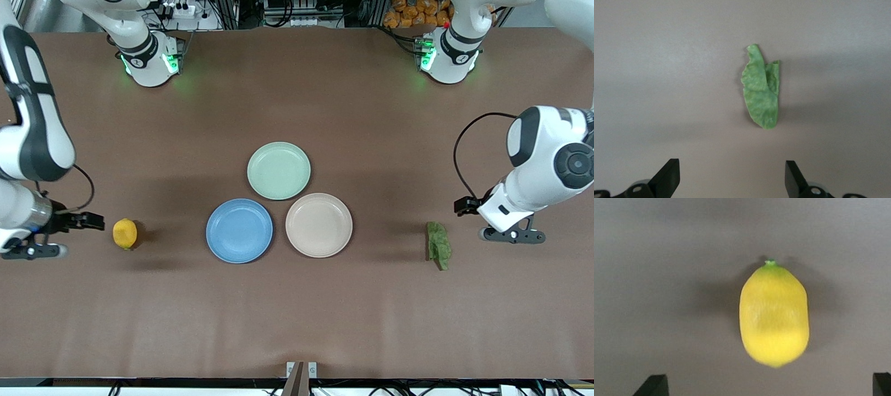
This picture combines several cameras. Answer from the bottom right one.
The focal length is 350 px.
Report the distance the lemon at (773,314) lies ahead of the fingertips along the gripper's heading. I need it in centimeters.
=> 11.3
